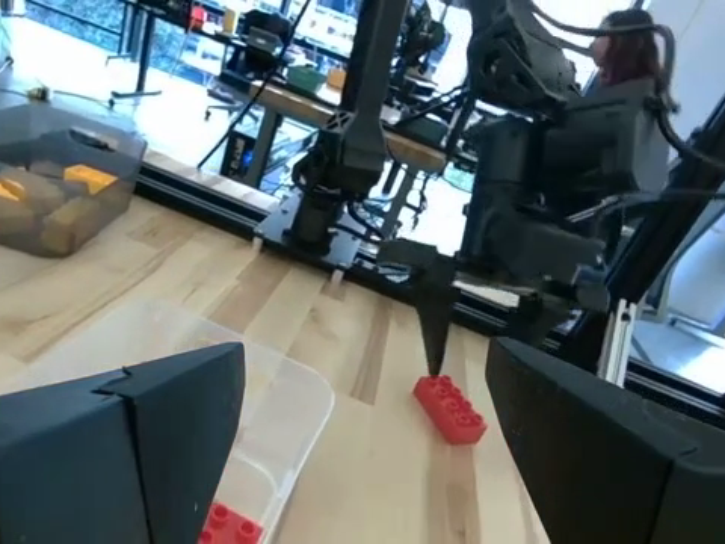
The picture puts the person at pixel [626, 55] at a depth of 352 mm.
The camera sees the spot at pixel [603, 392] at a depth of 80 mm.
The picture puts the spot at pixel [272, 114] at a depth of 1882 mm.
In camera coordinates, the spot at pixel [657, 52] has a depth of 342 mm.
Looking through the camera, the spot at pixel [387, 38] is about 532 mm away.
